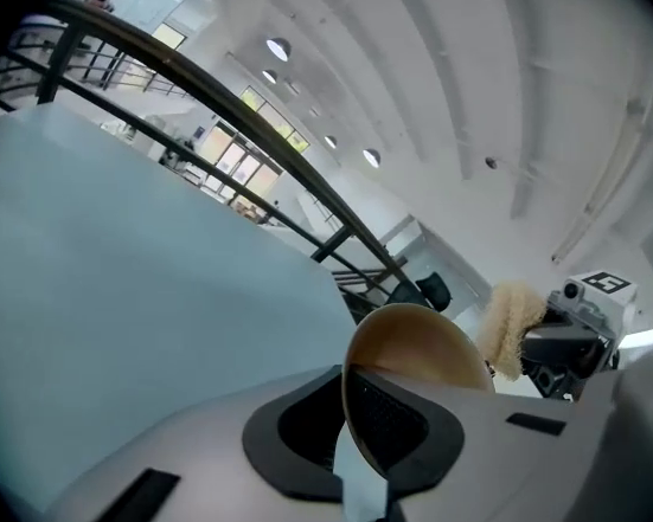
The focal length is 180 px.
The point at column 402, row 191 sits 4.55 metres from the camera.
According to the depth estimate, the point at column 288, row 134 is 6.17 metres from the camera.
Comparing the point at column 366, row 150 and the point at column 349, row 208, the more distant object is the point at column 366, row 150.
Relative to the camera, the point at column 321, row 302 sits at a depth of 0.59 metres.
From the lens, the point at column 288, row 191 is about 6.73 metres away.
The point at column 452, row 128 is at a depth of 2.64 metres.
